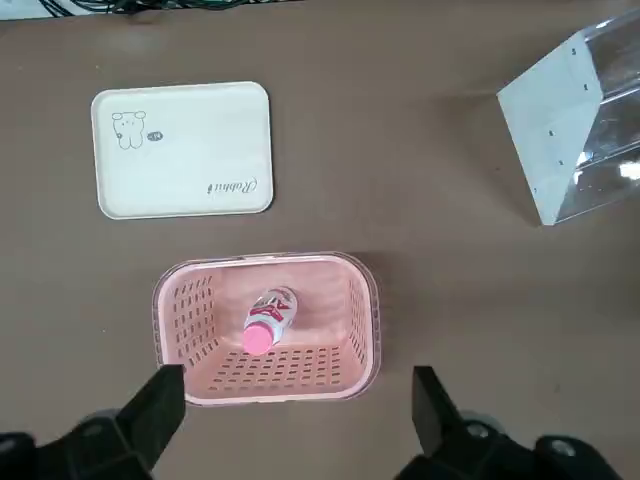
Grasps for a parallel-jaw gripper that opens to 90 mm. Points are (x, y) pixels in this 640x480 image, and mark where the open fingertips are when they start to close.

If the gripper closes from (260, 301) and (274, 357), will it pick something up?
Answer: Yes

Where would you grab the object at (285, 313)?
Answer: [[236, 337], [289, 325]]

